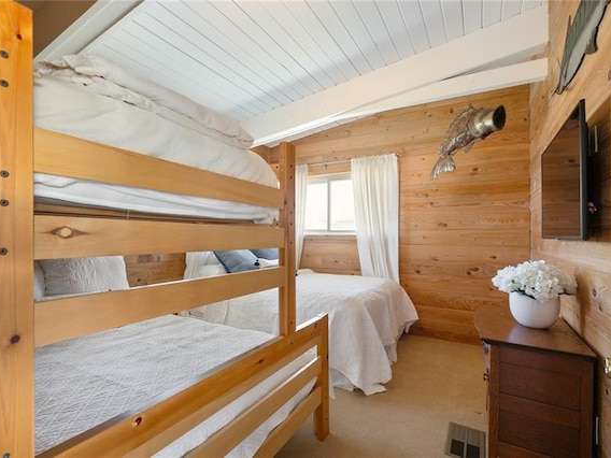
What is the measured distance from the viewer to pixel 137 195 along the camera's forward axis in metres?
0.81

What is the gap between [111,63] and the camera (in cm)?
76

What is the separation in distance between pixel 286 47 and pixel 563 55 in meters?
1.77

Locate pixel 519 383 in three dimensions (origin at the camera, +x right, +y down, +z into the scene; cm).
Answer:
(93, 67, 125)

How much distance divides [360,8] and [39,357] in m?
2.64

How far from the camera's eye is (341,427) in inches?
69.1

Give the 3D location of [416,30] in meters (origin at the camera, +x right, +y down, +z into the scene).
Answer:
(0.80, -1.42, 2.06)

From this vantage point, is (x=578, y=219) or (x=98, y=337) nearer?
(x=578, y=219)

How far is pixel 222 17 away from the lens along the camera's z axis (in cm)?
186

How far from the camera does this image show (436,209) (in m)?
3.27

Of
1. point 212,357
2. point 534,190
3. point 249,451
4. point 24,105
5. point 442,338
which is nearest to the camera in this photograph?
point 24,105

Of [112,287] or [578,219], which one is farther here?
[112,287]

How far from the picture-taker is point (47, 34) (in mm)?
1741

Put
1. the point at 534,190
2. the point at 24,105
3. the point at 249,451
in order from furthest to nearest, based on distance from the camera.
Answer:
the point at 534,190
the point at 249,451
the point at 24,105

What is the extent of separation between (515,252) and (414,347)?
1397mm

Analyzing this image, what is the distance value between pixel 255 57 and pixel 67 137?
200 centimetres

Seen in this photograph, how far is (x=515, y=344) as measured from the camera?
1.24 m

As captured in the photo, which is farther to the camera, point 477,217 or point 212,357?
point 477,217

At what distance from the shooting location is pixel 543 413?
3.95 feet

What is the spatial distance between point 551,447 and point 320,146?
365 cm

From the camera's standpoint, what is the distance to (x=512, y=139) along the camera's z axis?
9.53 ft

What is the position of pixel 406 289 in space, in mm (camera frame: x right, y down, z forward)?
(1197, 721, 3428)

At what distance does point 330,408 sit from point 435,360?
124 centimetres
